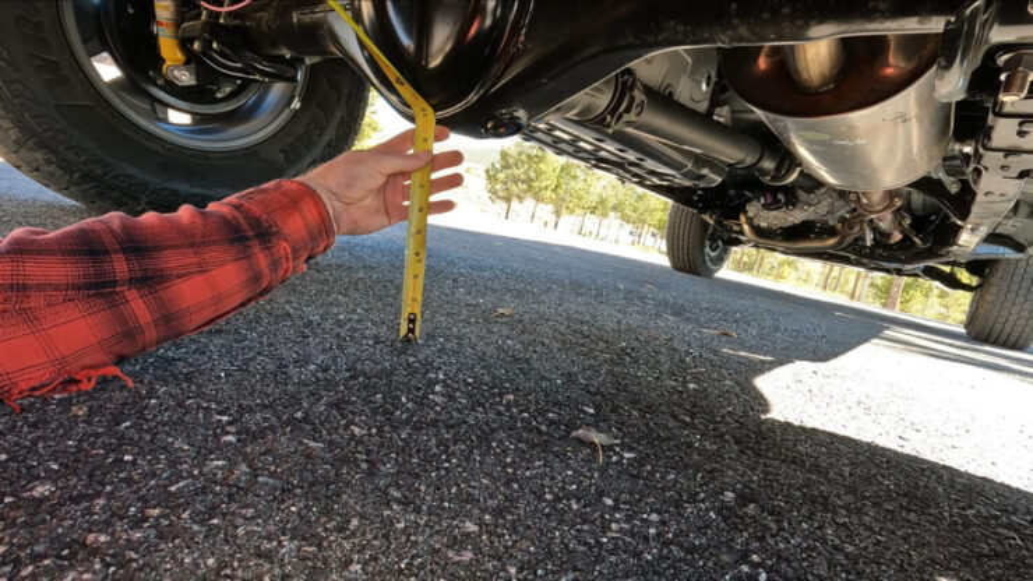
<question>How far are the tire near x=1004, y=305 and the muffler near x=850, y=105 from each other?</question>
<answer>3.12m</answer>
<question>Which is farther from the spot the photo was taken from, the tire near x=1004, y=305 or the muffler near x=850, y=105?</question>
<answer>The tire</answer>
